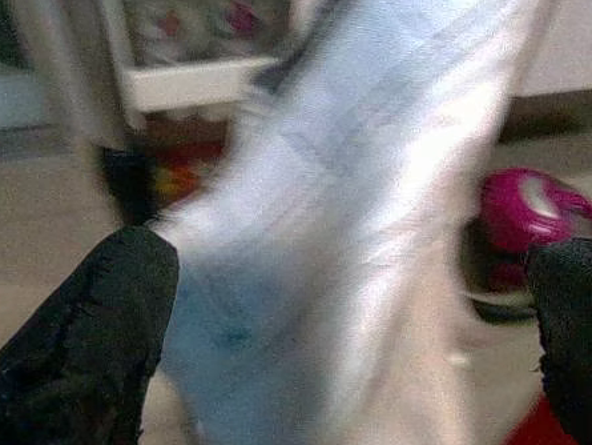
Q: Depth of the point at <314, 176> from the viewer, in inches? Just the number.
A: 7.0
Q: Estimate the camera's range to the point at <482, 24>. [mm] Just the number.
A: 150
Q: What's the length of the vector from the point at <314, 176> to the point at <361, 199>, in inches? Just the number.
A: 0.9
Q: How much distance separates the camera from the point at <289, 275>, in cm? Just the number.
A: 17.9
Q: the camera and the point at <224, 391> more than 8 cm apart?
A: yes
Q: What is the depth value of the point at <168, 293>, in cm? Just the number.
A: 9.7
